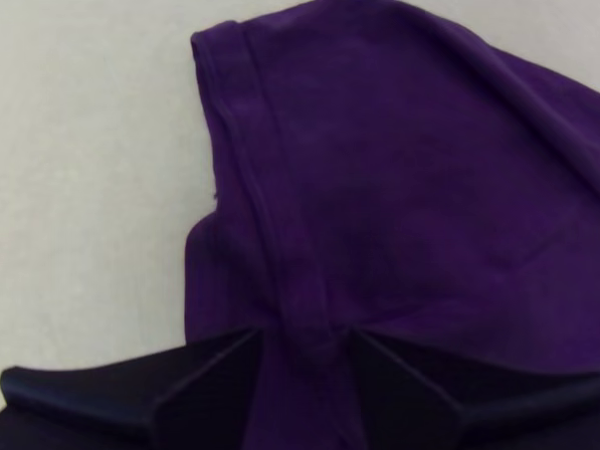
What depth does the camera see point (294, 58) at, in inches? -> About 5.2 inches.
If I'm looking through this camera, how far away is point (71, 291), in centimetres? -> About 12.0 centimetres.
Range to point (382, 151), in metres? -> About 0.130 metres.
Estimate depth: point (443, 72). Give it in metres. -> About 0.136 metres.
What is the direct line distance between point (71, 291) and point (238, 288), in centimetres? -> About 7.3 centimetres.
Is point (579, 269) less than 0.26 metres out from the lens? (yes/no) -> Yes.
